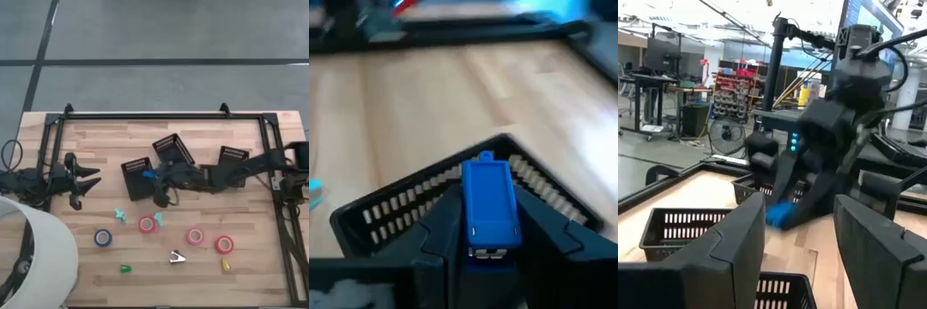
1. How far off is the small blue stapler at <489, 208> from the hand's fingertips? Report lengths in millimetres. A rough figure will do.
~20 mm
